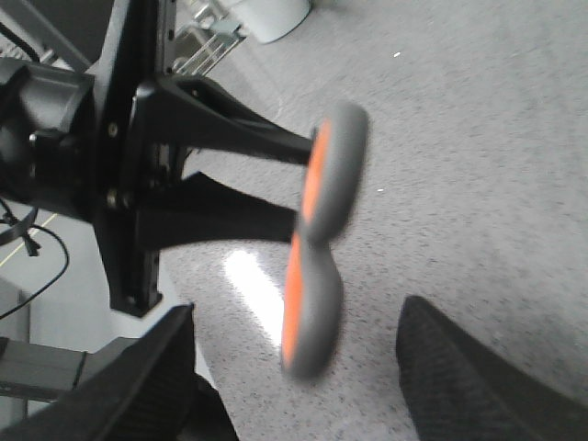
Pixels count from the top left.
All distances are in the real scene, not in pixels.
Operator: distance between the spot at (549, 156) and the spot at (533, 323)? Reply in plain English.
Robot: approx 0.163m
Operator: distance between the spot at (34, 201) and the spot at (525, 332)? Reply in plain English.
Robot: approx 0.314m
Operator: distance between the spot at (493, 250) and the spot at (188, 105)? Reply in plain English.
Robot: approx 0.291m
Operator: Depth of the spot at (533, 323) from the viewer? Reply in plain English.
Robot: The camera is 0.320m from the spot at (533, 323).
